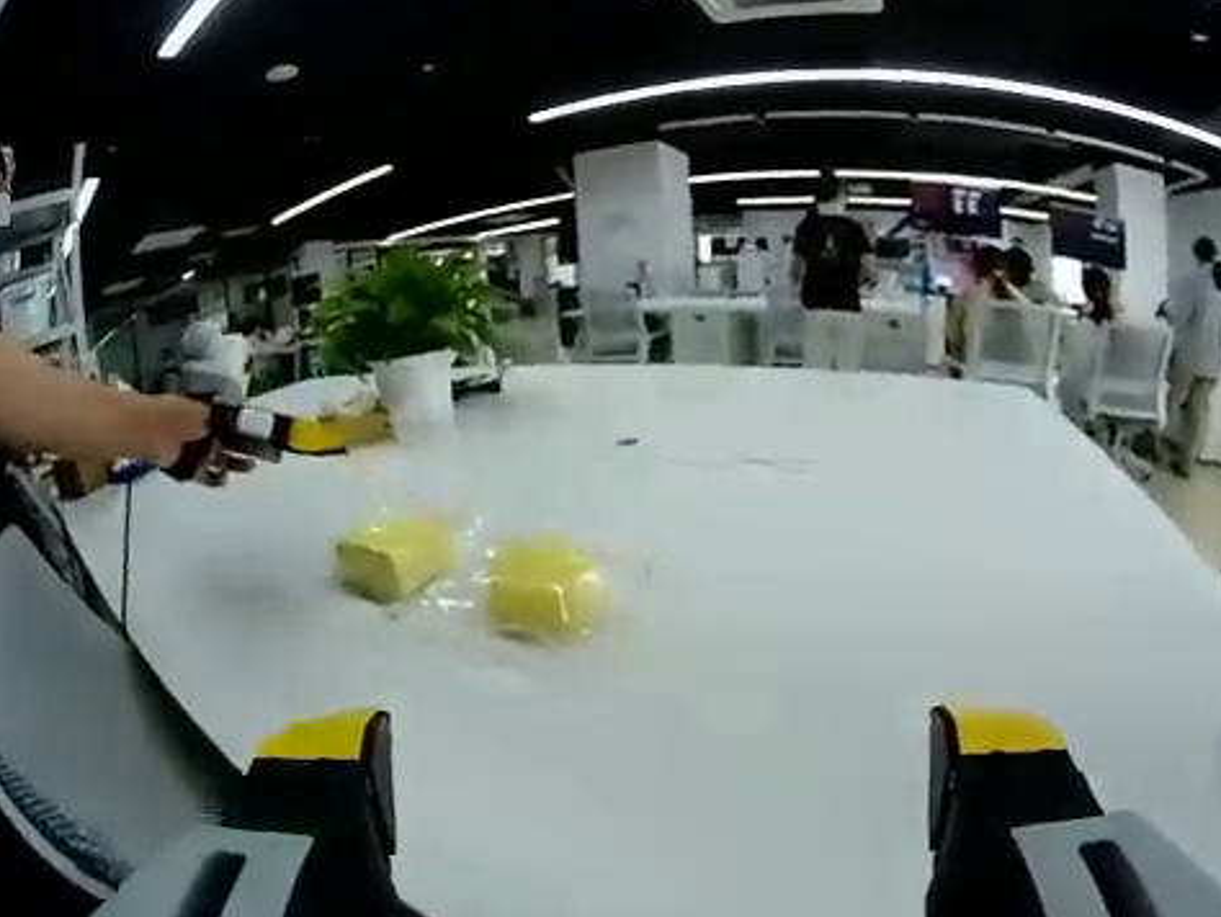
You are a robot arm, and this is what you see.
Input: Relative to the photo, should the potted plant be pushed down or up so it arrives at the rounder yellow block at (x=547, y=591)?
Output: Down.
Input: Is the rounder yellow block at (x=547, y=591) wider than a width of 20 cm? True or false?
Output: False.
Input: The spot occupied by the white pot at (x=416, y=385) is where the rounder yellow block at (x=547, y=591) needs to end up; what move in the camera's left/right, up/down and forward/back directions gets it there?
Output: 34.9 cm left, then 23.4 cm up, then 53.0 cm forward.
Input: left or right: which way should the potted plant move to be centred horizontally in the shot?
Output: Right.
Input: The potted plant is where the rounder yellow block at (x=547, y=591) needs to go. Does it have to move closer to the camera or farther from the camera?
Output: Farther.
